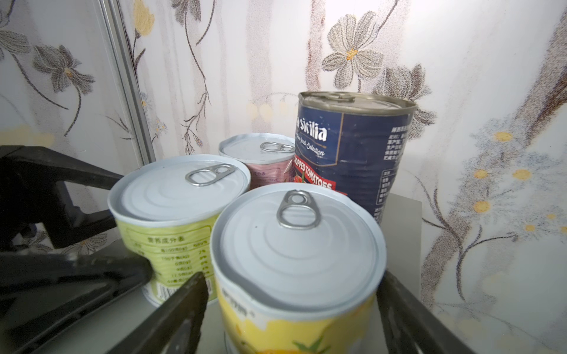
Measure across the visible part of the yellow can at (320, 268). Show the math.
True span ≈ 6.3 cm
Edges: (213, 268), (385, 268)
Span in pixels = 385 − 213 = 172 px
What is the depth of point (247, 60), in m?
0.401
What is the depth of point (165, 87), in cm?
53.4
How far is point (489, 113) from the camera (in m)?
0.263
